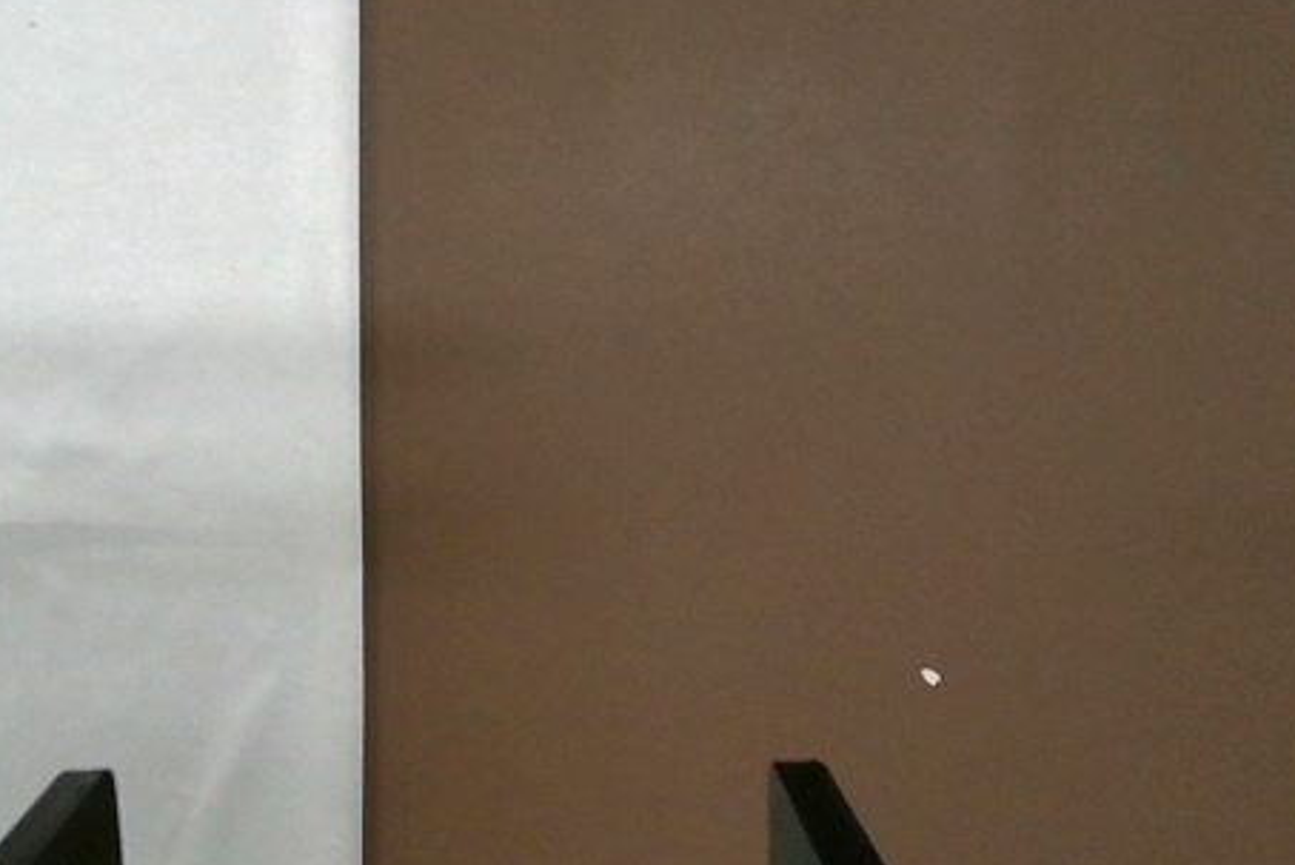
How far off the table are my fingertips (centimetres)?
38.9

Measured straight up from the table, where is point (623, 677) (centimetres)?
0.0

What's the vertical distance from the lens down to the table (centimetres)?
54.5

